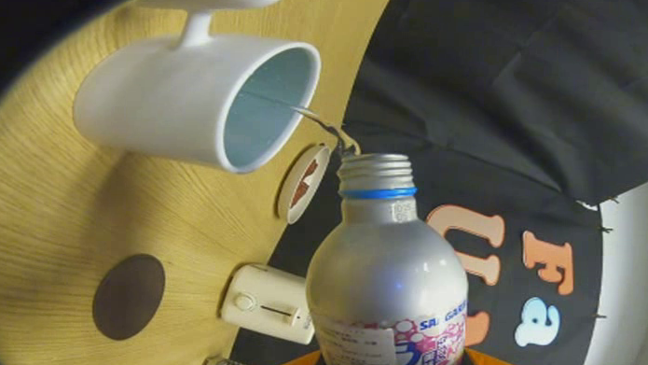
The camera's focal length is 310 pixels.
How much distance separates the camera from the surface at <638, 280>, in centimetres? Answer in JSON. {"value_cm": 101.2}
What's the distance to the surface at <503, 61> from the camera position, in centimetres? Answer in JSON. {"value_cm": 67.0}
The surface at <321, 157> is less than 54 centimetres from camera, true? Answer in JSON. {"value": false}
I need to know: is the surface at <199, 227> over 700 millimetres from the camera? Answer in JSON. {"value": false}
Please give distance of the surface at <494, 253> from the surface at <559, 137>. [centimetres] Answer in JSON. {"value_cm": 51.2}
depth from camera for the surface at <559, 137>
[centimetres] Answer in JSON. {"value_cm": 77.5}
